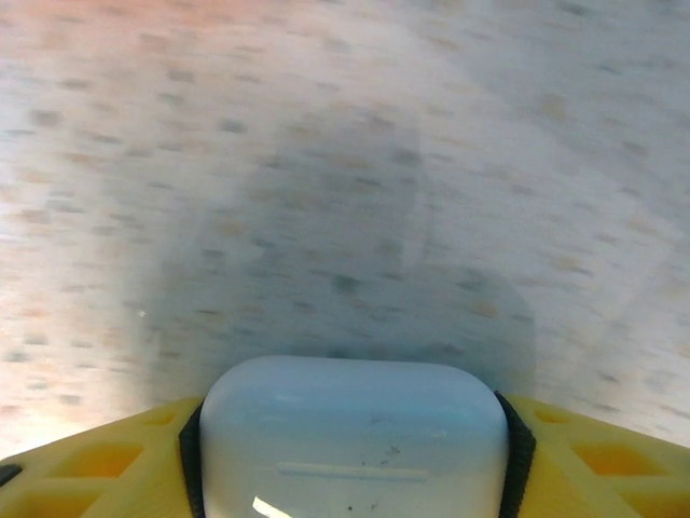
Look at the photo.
Question: Estimate how far from the lens the point at column 339, row 499 is. Tell me briefly.
Answer: Approximately 77 millimeters.

Question: Given 150 millimeters, is the white charging case at column 354, row 437 nearer the camera than that?
Answer: yes

Question: Checking: how far is the point at column 423, row 434 from my camera right now? Tell me briefly.
Answer: I'd estimate 75 millimeters.

Question: Is the point at column 336, row 165 nearer than 120 millimeters to the camera or not?
Answer: yes

Question: How much distance separates the camera from the point at column 619, row 90? Tell me briefly.
Answer: Roughly 81 millimeters from the viewpoint.

Question: camera to the point at column 474, row 158 distance pls
Tell me briefly.
Answer: It's 83 millimeters away.

